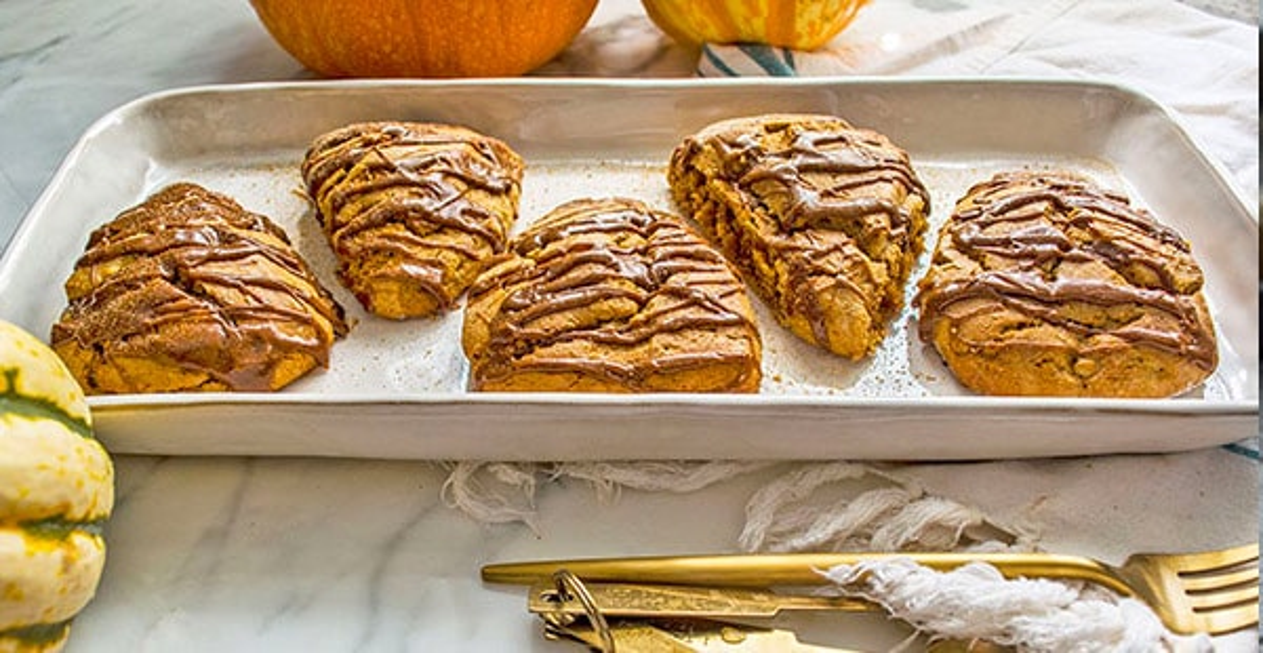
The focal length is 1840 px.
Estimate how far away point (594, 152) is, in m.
0.637
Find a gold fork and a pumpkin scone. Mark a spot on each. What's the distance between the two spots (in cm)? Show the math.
Gold fork: pixel (1139, 576), depth ≈ 46.9 cm
Pumpkin scone: pixel (1064, 293), depth ≈ 52.5 cm
Difference across the image ≈ 7.3 cm
Depth difference = 52.5 − 46.9 = 5.6 cm
Straight-line distance = √(difference across the image² + depth difference²) = √(7.3² + 5.6²) = 9.2 cm
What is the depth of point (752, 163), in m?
0.578
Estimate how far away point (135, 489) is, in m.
0.506
